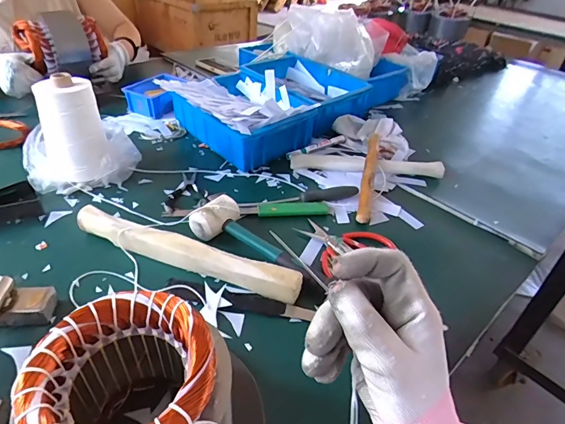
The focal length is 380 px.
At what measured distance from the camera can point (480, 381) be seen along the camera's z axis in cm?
118.6

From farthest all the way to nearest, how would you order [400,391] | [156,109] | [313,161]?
1. [156,109]
2. [313,161]
3. [400,391]

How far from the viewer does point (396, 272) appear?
23.5cm

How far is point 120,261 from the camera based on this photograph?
1.739 feet

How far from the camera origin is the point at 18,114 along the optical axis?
2.843ft

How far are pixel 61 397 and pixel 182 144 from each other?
58.6 cm

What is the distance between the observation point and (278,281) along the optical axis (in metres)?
0.479

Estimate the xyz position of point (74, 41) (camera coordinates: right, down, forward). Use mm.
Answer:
(-462, -378, 852)

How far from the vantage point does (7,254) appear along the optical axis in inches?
20.91

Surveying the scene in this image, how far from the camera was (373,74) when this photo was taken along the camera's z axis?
40.18 inches

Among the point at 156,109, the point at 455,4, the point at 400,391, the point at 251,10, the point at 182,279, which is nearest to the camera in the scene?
the point at 400,391

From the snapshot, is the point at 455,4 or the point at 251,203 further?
the point at 455,4

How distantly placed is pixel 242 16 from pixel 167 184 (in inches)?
83.32

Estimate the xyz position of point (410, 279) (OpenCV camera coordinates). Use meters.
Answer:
(0.080, 0.042, 0.238)

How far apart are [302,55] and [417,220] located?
565mm

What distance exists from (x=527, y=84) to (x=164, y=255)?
5.891 feet

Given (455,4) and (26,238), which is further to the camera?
(455,4)

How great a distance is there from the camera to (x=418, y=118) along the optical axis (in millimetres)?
1057

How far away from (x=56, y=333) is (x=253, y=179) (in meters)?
0.465

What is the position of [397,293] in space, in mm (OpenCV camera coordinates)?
(70, 50, 234)

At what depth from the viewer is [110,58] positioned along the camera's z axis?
0.915 metres

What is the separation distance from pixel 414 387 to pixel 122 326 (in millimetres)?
230

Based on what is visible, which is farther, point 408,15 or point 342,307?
point 408,15
